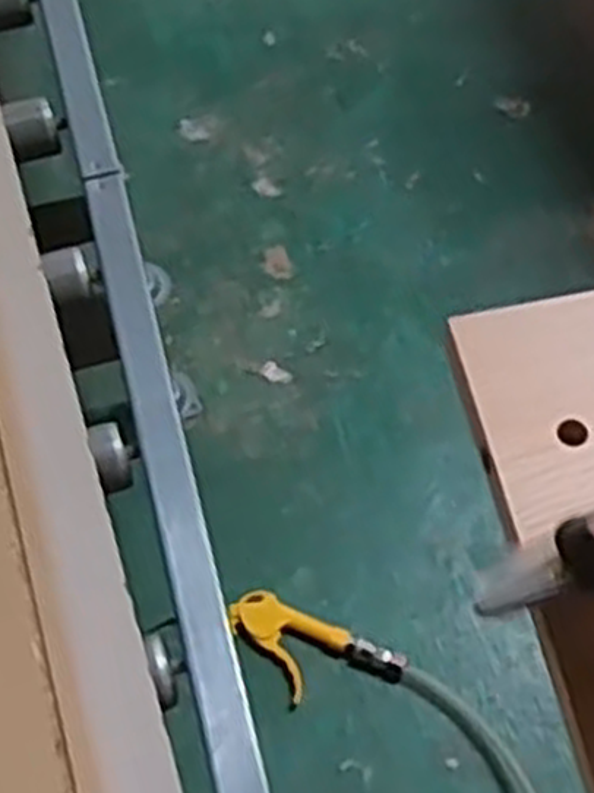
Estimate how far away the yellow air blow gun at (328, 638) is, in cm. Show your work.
Endpoints: (232, 603), (397, 683)
True span ≈ 18.9 cm
Span in the image = sqrt((397 - 232)^2 + (683 - 603)^2) = 183 px
Focal length ≈ 1100 px
Distance from the camera = focal length * true span / span in the image = 1100 * 18.9 / 183 = 113.6 cm
